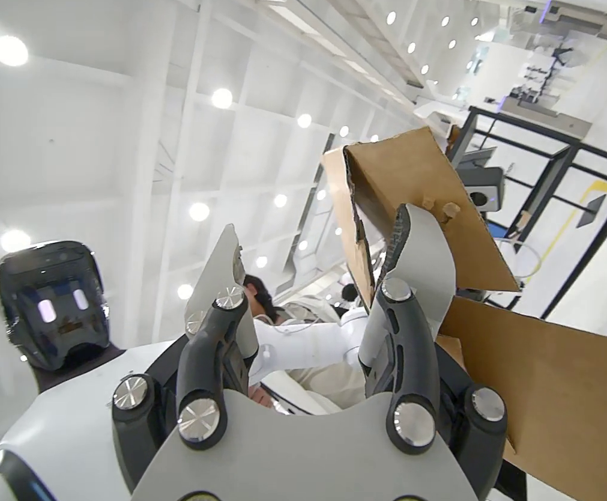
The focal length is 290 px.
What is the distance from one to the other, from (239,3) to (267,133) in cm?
159.4

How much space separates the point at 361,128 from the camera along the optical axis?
18.501 ft

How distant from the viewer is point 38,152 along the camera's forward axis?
2545 mm

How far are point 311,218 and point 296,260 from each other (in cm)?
90.5

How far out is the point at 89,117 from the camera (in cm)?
268.9

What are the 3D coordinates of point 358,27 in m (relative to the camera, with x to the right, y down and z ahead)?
(0.815, -3.563, 4.277)

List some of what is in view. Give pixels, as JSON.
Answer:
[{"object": "carton", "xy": [574, 395]}]

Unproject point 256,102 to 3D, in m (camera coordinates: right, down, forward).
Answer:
(-0.712, -2.008, 3.862)

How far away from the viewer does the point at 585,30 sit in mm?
2849

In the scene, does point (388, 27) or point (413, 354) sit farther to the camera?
point (388, 27)

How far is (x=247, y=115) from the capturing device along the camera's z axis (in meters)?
3.839

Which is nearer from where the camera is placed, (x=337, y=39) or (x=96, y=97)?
(x=96, y=97)

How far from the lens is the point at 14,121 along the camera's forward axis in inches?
91.83

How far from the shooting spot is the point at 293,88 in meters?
4.187

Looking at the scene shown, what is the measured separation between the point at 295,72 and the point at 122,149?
2.568m

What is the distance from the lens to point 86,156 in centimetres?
282.2

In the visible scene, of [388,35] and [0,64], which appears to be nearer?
[0,64]

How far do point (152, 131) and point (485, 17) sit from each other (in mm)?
5826
